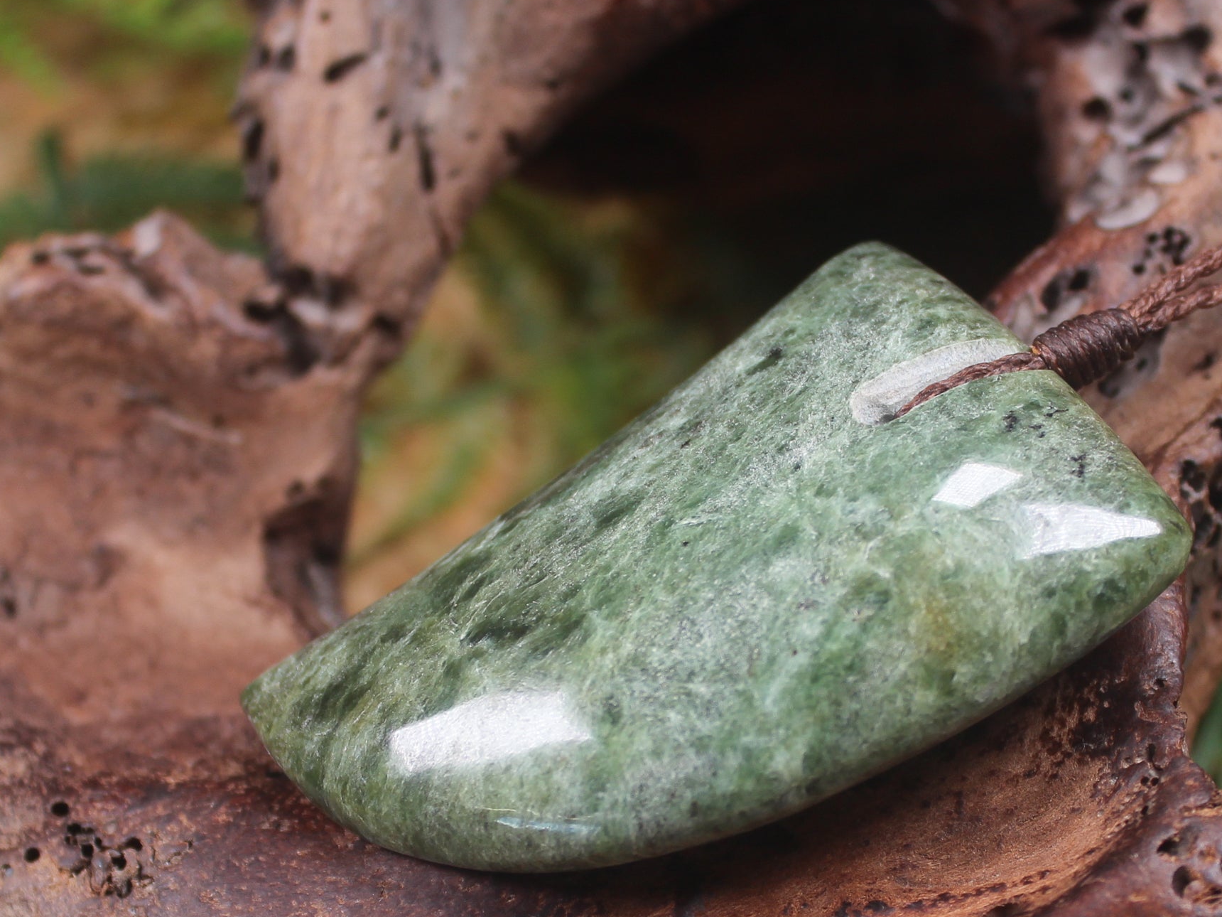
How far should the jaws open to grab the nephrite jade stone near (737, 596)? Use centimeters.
2.2 cm
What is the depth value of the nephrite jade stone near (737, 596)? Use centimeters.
9.2 cm
